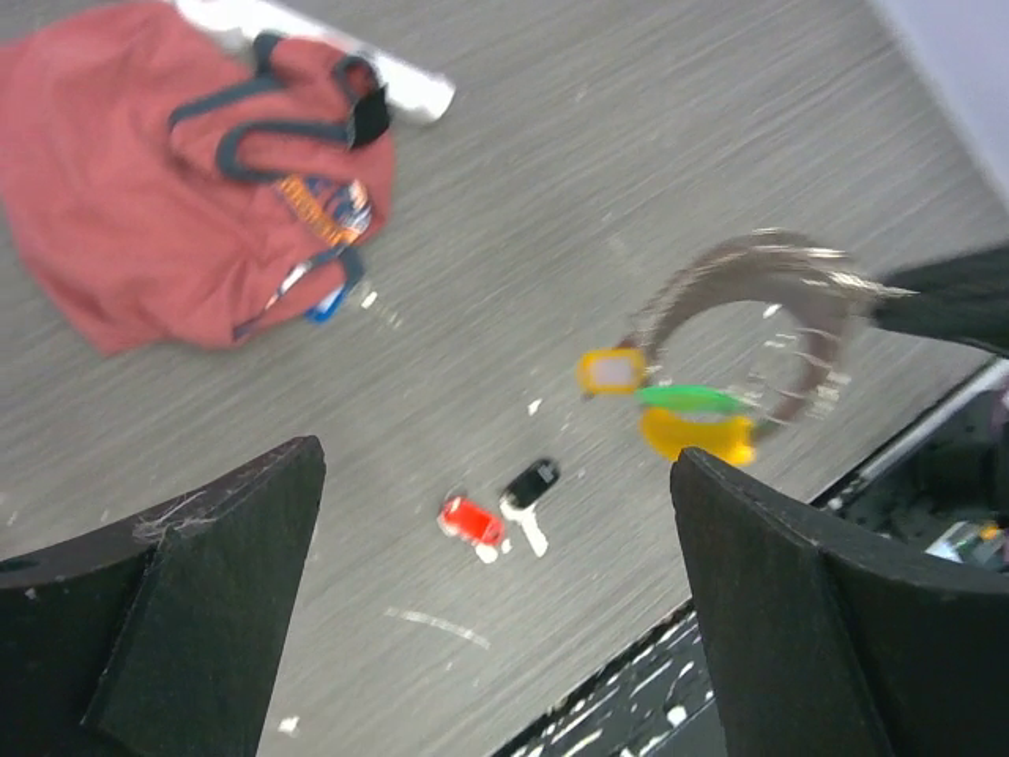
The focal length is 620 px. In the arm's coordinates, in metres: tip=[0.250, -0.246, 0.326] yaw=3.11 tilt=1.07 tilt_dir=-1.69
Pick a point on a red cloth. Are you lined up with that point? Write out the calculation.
Red cloth: at (152, 248)
Spot straight below the gripper: (427, 480)
Error right in the image: about -0.191 m
Error up in the image: about 0.150 m
Image right, in the arm's axes = (cos(yaw), sin(yaw)) = (cos(3.11), sin(3.11)) = (-1.000, 0.032)
Image up, in the arm's axes = (-sin(yaw), cos(yaw)) = (-0.032, -1.000)
Move = error right * image right + error up * image up = -0.191 * (-1.000, 0.032) + 0.150 * (-0.032, -1.000) = (0.186, -0.156) m
New position = tip + move = (0.250, -0.246) + (0.186, -0.156) = (0.436, -0.402) m
Length of the move = sqrt(0.186^2 + (-0.156)^2) = 0.243 m
Lined up (within 0.02 m)? 0.243 >= 0.02, so no
